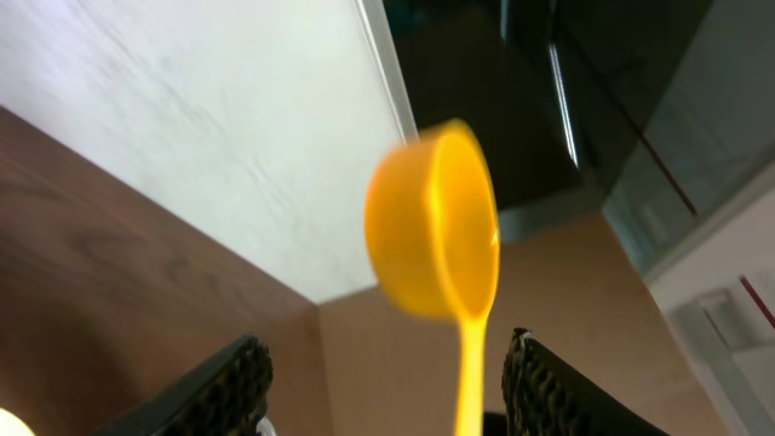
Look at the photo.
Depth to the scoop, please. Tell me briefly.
Around 11.7 cm.
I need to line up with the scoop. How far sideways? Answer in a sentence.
I'd say 1.5 cm right.
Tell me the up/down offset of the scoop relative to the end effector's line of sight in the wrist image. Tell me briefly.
Target offset 0.3 cm up.
